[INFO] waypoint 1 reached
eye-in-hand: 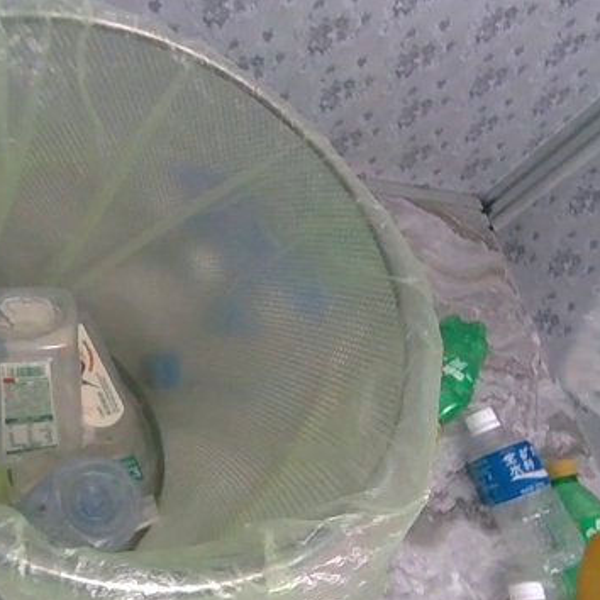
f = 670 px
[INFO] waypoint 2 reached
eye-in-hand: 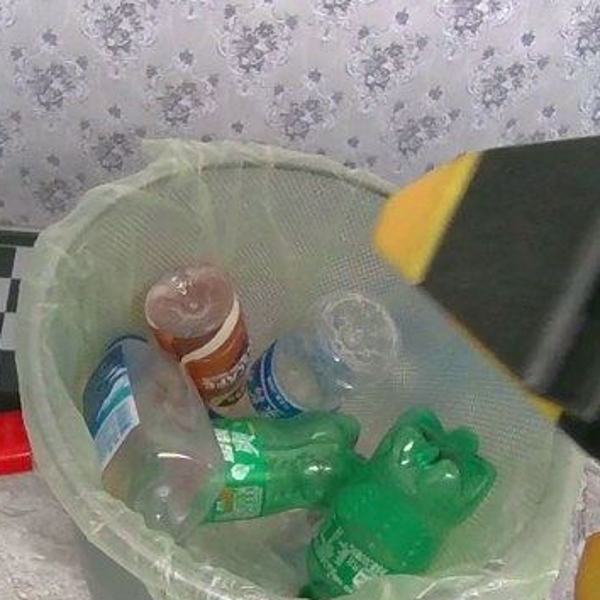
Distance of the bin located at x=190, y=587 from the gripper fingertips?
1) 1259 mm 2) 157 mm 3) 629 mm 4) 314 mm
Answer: 2
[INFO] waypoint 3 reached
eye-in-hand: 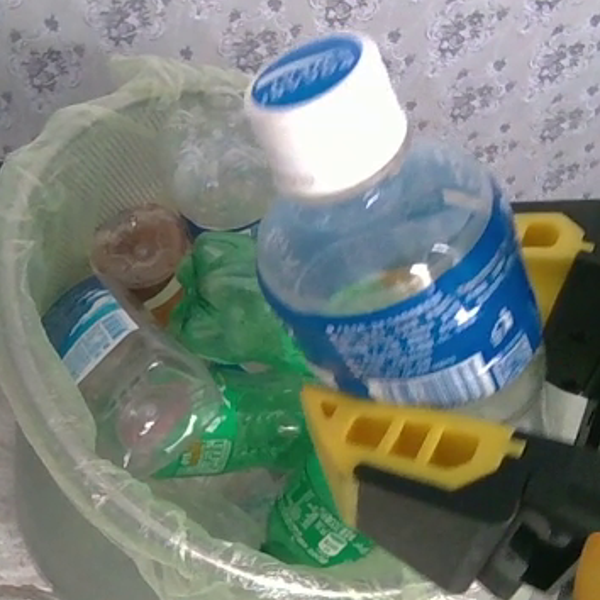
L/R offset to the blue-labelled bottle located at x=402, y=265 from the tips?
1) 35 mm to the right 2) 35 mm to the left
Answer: 1
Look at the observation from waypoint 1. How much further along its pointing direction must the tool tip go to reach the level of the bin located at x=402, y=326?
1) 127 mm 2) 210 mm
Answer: 2
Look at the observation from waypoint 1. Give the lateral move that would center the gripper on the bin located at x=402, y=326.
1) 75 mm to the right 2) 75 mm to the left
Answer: 1
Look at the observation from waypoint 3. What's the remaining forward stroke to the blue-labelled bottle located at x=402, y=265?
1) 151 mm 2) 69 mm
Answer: 2
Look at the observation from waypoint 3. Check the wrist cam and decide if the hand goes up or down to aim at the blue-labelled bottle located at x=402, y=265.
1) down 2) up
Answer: 2
